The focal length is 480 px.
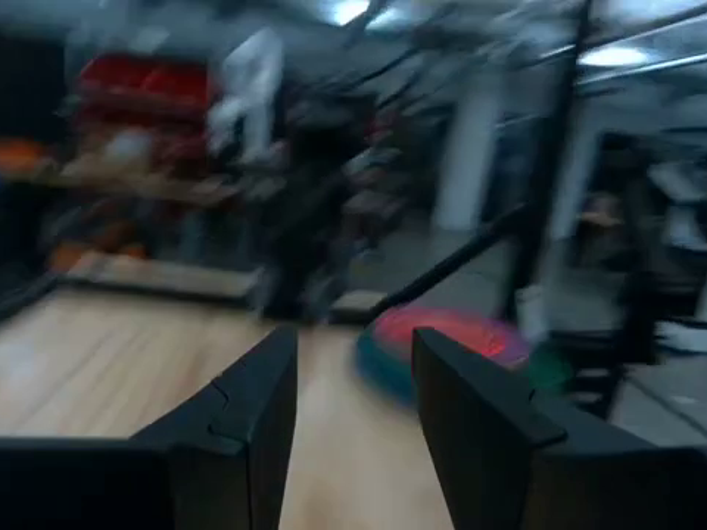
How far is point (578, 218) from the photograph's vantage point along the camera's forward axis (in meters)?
5.298

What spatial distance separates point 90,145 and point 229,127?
953mm

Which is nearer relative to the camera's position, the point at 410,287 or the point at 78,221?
the point at 410,287

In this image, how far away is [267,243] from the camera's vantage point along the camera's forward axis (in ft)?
2.394

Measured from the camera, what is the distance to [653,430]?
8.147ft

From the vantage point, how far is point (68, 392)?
477 mm

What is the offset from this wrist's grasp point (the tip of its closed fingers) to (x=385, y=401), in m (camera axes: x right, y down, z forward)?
(0.034, 0.142, 0.462)

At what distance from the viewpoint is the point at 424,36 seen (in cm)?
490.0

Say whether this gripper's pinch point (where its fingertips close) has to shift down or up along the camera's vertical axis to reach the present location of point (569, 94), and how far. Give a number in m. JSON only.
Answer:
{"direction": "up", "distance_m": 0.269}

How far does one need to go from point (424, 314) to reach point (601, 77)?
5.208 metres

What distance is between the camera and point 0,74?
3.081 metres

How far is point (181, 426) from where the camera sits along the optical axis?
60 mm

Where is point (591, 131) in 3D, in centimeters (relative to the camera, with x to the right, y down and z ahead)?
(241.3, -135.9, 503.0)

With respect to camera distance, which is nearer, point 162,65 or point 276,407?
point 276,407

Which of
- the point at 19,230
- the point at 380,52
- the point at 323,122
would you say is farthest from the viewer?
the point at 380,52

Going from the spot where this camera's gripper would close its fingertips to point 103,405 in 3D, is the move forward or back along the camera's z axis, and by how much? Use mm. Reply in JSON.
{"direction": "forward", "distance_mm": 355}

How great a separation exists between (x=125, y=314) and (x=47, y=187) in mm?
2991

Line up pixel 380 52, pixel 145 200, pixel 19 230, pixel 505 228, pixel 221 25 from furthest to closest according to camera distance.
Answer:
pixel 380 52 > pixel 221 25 > pixel 145 200 > pixel 19 230 > pixel 505 228

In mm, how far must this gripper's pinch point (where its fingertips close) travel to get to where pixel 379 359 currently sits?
478

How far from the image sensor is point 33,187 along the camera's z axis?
9.997 feet

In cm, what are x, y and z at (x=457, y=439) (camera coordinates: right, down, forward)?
(1.8, 3.0, 8.2)

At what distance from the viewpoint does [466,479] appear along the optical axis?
80 millimetres

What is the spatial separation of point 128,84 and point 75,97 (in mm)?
380

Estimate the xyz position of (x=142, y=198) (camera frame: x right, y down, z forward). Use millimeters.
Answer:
(-1492, -473, 3261)

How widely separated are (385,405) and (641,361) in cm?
53.7

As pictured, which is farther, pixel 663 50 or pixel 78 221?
pixel 663 50

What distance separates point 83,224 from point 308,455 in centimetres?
309.3
